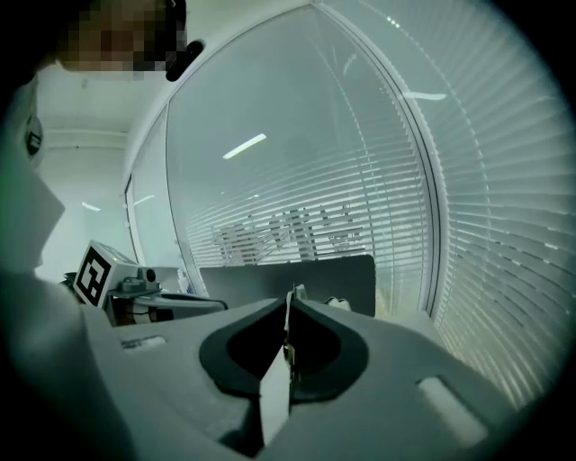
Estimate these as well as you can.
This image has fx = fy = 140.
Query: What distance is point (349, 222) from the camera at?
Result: 39.8 centimeters
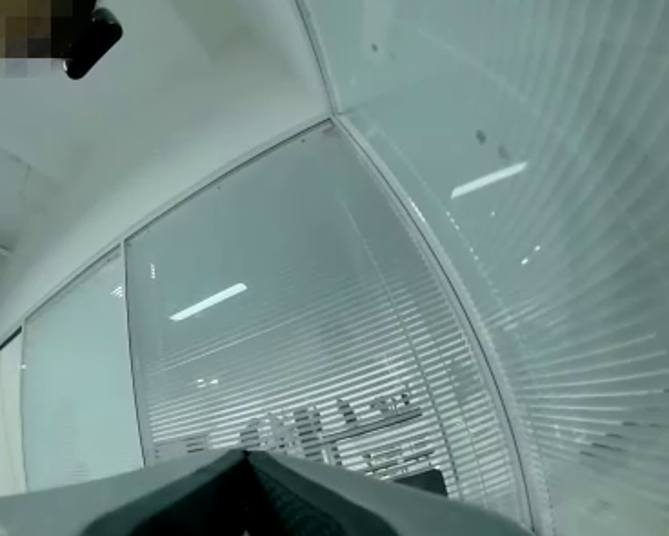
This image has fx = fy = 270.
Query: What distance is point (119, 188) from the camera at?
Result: 129.0 centimeters
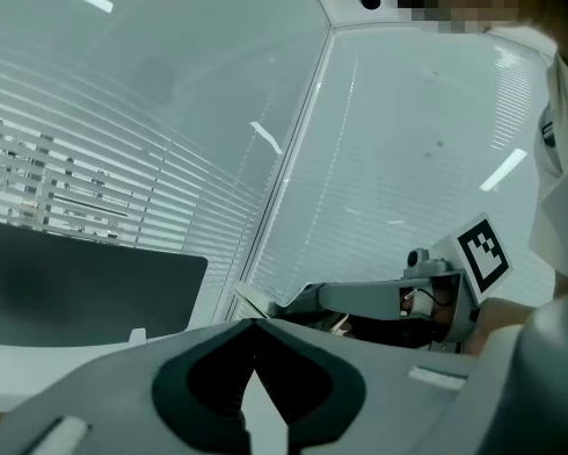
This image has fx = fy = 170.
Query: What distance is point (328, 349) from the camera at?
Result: 6.6 centimeters
